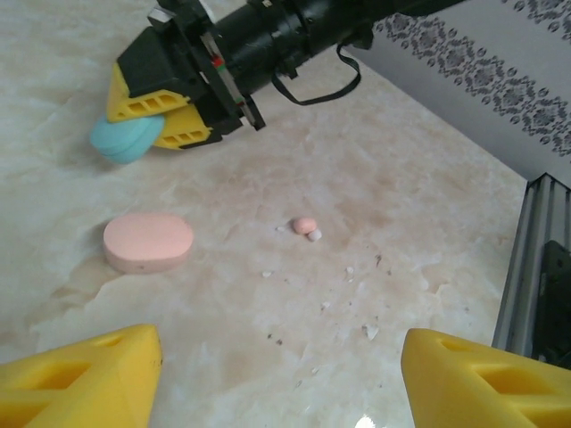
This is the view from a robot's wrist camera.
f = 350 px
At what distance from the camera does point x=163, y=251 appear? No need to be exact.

0.24m

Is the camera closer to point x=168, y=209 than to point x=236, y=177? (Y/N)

Y

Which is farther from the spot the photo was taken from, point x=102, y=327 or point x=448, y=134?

Point x=448, y=134

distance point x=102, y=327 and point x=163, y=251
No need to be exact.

0.06m

